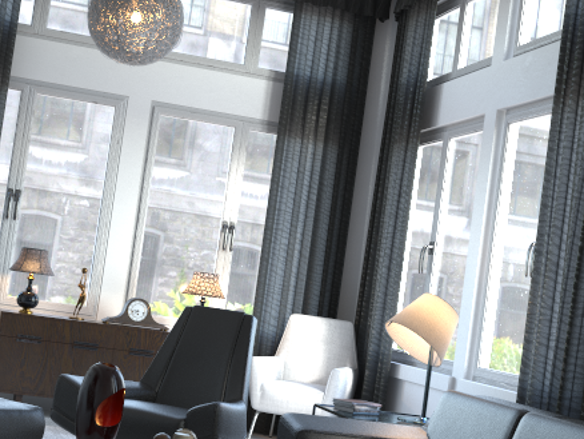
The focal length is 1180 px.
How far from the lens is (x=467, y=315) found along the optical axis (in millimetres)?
6456

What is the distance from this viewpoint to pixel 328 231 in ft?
26.1

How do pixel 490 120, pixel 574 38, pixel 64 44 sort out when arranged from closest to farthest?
pixel 574 38, pixel 490 120, pixel 64 44

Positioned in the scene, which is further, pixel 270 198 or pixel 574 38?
pixel 270 198

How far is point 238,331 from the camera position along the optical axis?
5.55 m

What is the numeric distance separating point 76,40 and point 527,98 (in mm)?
3077

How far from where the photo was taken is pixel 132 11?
237 inches

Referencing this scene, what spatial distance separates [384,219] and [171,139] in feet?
4.95

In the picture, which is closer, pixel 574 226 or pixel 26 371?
pixel 574 226

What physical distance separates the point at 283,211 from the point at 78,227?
53.2 inches

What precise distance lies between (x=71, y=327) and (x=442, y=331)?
264cm

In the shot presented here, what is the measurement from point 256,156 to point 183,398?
2.82 meters

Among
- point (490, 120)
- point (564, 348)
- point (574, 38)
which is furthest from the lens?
point (490, 120)

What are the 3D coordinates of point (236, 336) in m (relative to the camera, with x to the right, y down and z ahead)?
(-0.26, 0.55, 5.53)

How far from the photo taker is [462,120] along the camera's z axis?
22.9 ft

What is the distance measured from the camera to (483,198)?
21.3 feet

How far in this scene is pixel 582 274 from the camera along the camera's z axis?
201 inches

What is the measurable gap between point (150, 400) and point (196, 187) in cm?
261

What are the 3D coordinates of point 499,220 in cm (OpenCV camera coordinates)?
(111, 1, 636)

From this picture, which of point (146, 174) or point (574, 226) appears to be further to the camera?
point (146, 174)

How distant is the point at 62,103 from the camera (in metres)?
7.66

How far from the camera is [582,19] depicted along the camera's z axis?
5450mm

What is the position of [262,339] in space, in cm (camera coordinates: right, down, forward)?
(-20, 79, 781)
